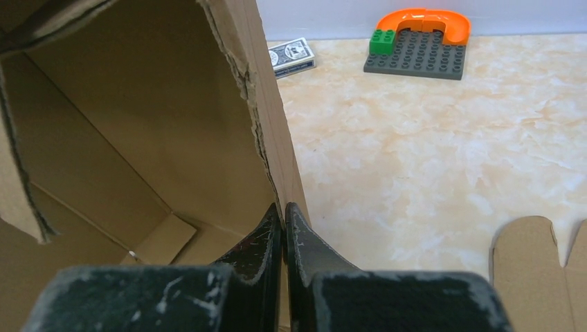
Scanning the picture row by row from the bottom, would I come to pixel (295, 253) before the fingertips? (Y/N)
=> Y.
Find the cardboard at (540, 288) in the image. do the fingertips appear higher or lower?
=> In the image, the fingertips appear higher than the cardboard at (540, 288).
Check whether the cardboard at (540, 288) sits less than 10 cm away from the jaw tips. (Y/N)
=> N.
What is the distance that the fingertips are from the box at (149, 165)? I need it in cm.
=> The gap is 16 cm.
